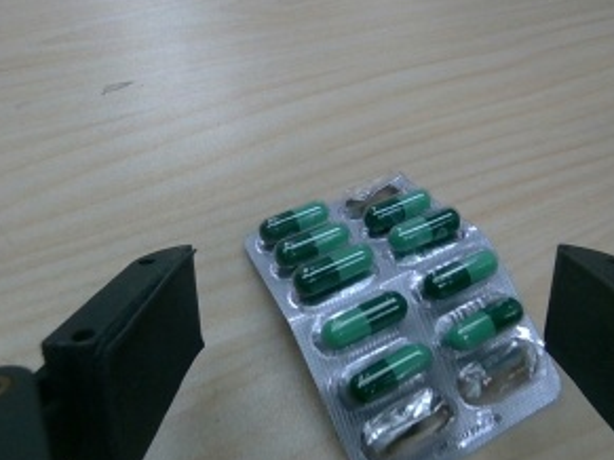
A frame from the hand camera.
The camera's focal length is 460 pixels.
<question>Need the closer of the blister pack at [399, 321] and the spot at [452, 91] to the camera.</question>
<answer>the blister pack at [399, 321]</answer>
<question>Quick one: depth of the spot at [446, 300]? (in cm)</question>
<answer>11.5cm</answer>
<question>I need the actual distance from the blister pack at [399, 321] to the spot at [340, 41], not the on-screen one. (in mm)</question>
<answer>133mm</answer>
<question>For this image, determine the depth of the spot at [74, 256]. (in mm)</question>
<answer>135mm</answer>
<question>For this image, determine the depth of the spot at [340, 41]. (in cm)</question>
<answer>19.4cm</answer>
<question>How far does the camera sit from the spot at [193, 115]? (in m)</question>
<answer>0.167m</answer>
